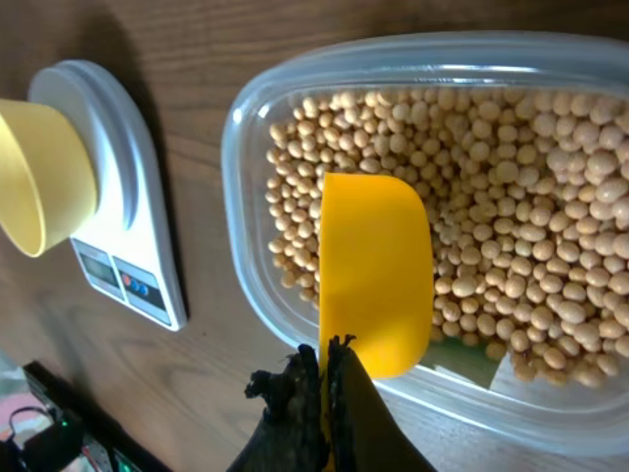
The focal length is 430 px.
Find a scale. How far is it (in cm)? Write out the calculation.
Pixel: (121, 241)
Endpoints: (73, 61), (149, 319)
Apparent size = sqrt((149 - 73)**2 + (319 - 61)**2) = 269 px
True size ~ 22.0 cm
Distance = focal length * true size / apparent size = 430 * 22.0 / 269 = 35.2 cm
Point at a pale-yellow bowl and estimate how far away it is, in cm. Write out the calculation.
Pixel: (30, 159)
Endpoints: (2, 100), (65, 237)
Apparent size = sqrt((65 - 2)**2 + (237 - 100)**2) = 151 px
True size ~ 9.9 cm
Distance = focal length * true size / apparent size = 430 * 9.9 / 151 = 28.2 cm
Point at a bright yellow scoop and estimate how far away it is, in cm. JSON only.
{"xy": [376, 269], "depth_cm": 11.5}
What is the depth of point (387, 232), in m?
0.12
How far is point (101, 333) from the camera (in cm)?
51.3
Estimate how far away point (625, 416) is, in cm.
11.4
